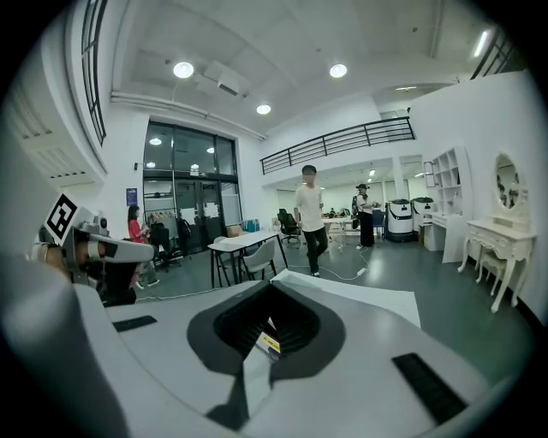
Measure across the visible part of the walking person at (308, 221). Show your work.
Actual span ≈ 37.9 cm
Edges: (298, 223), (321, 219)
Span in pixels = √((321 − 298)² + (223 − 219)²) = 23 px
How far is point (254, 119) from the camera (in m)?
4.974
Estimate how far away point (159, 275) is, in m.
2.419
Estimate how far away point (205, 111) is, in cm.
360.3
